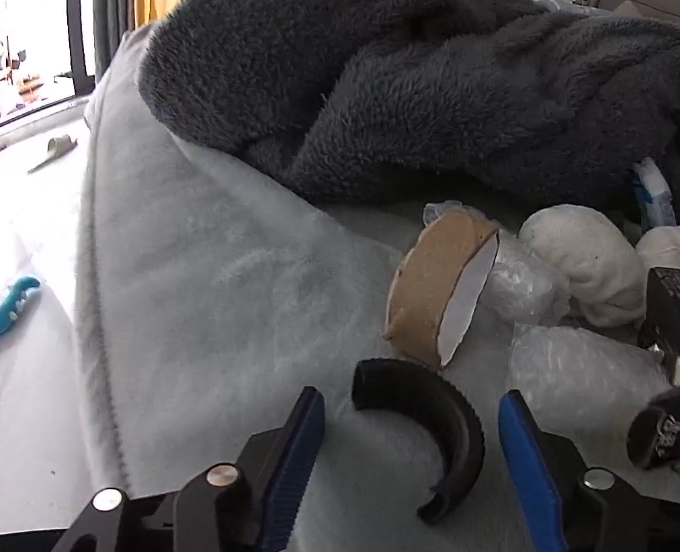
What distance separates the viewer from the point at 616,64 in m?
0.201

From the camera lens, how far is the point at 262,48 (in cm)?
19.2

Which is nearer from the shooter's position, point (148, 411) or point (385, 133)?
point (148, 411)

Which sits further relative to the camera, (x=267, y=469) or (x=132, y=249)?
(x=132, y=249)

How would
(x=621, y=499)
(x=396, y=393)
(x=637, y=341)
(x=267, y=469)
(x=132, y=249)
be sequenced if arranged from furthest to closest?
(x=132, y=249) → (x=637, y=341) → (x=396, y=393) → (x=267, y=469) → (x=621, y=499)

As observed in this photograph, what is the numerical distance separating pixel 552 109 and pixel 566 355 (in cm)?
14.1

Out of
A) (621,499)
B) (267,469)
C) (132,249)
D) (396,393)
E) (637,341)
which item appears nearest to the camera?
(621,499)

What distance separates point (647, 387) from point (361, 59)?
0.191 meters

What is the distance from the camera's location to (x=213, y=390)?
0.439 ft

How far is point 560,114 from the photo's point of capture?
0.185m

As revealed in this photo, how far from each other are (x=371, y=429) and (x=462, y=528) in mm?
41

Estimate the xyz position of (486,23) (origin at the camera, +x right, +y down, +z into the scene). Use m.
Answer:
(0.090, -0.171, 0.227)

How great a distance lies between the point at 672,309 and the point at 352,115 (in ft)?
0.515

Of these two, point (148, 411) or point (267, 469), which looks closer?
point (267, 469)

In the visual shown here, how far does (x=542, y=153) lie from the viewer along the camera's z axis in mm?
191

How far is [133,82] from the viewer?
1.394 feet

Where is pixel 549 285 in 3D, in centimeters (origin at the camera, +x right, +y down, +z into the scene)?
(7.6, 0.3, 13.7)

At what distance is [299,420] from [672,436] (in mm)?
117

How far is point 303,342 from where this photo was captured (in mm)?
148

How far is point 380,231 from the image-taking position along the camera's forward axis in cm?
20.0

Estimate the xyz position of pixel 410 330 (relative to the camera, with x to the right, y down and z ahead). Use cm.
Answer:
(2.1, 1.7, 12.3)

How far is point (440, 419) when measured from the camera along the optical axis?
112mm

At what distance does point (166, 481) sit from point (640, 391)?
0.500ft
